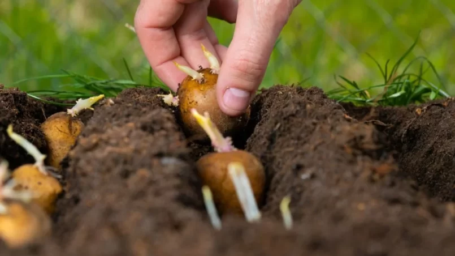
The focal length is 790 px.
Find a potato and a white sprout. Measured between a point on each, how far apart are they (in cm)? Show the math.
Potato: pixel (203, 100), depth ~ 43.5 cm
White sprout: pixel (244, 191), depth ~ 32.3 cm
Offset in the image plane ~ 4.6 cm
Depth offset = 43.5 - 32.3 = 11.2 cm
Distance = sqrt(offset in the image plane**2 + depth offset**2) = sqrt(4.6**2 + 11.2**2) = 12.1 cm
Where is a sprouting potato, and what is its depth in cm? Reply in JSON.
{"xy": [221, 171], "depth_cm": 35.2}
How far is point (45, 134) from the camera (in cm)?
42.1
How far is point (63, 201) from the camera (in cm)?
34.6
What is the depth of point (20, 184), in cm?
34.3
